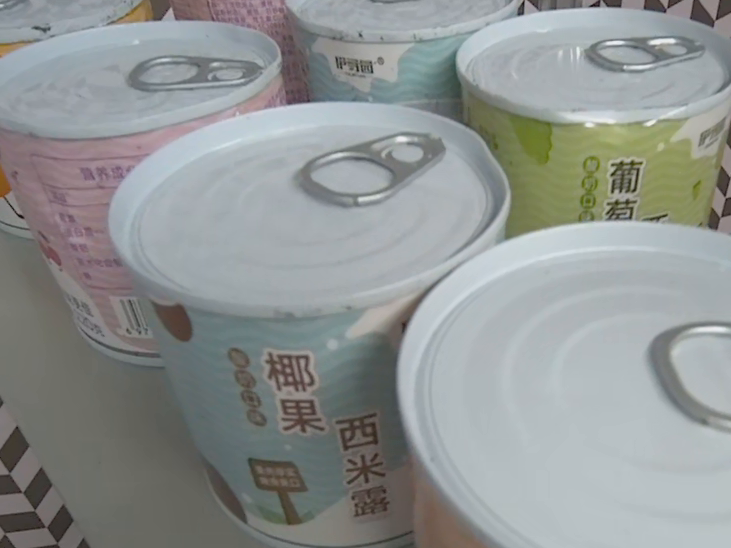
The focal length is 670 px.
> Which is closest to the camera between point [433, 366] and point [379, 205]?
point [433, 366]
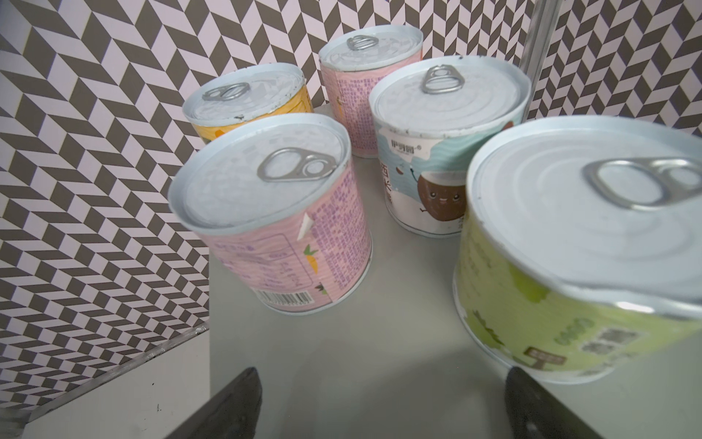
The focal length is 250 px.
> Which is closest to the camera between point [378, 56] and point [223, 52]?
point [378, 56]
